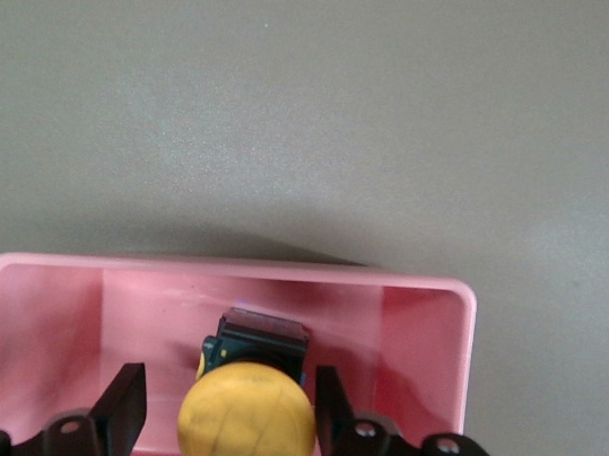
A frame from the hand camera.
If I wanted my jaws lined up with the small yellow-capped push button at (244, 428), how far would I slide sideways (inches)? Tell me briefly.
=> 0.2 inches right, roughly.
